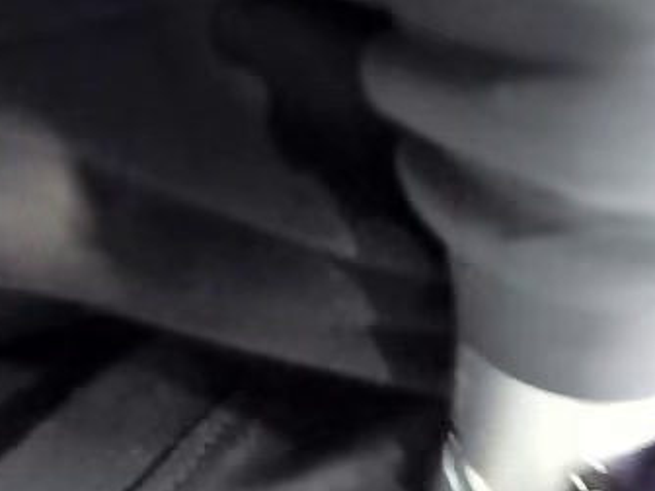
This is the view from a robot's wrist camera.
**What's the distance from my viewpoint to the spot at (453, 20)?**
about 8.4 cm

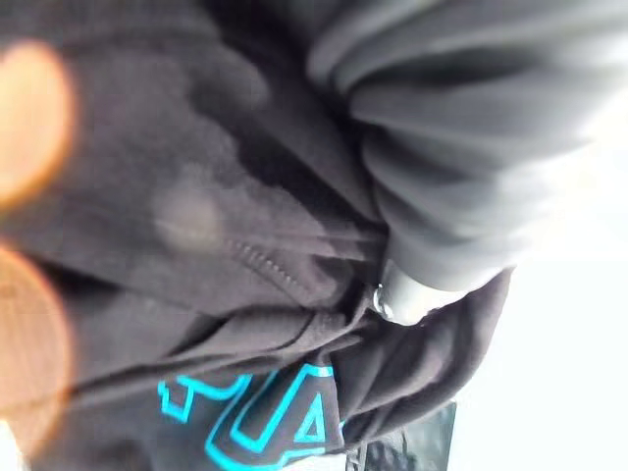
**What's the distance from my viewpoint to the spot at (345, 83)?**
about 6.7 cm

